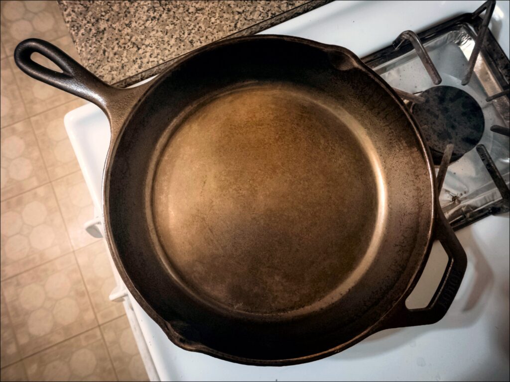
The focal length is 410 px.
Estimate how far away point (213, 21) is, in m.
0.430
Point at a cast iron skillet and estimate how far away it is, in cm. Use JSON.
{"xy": [265, 197], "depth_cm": 41.6}
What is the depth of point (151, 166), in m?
0.426
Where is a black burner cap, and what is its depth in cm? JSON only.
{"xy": [448, 121], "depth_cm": 39.8}
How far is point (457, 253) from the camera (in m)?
0.356
